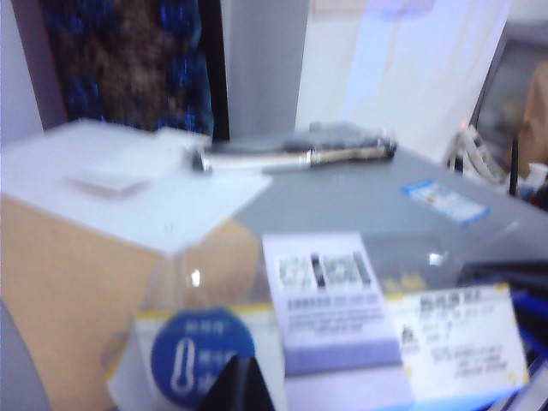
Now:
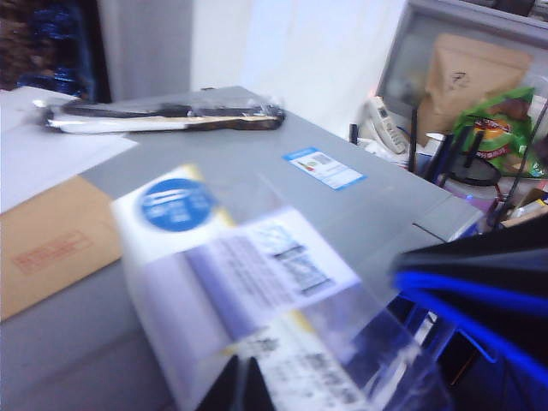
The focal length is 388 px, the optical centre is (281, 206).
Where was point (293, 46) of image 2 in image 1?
[389, 80]
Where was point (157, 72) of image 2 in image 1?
[263, 109]
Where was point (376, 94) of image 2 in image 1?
[469, 124]
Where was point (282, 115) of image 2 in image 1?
[394, 148]
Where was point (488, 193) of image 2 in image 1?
out of view
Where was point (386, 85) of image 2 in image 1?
[479, 115]
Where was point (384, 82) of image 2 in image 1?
[477, 113]
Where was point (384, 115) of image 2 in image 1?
[478, 144]
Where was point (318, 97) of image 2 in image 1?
[411, 128]
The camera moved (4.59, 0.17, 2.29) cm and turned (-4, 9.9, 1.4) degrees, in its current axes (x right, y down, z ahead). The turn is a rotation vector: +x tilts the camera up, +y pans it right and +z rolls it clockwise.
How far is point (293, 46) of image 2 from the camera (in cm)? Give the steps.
Same point in image 1: (389, 80)
Lens distortion: small
With the camera's turn undone = (389, 80) rotated by (4, -9.9, -1.4) degrees = (318, 52)
Shift in x = 318 − 293 = 25 px
Pixels from centre = 318 − 281 = 37 px
Depth = (focal length × move right − pixels from centre × move ahead) ÷ shift = (388 × 4.59 − 37 × 2.29) ÷ 25 = (1780.92 − 84.73) ÷ 25 = 1696.19 ÷ 25 = 67.8 cm
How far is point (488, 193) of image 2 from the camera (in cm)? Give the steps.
Same point in image 1: out of view, so can't triangulate
Estimated depth ≈ 78.5 cm
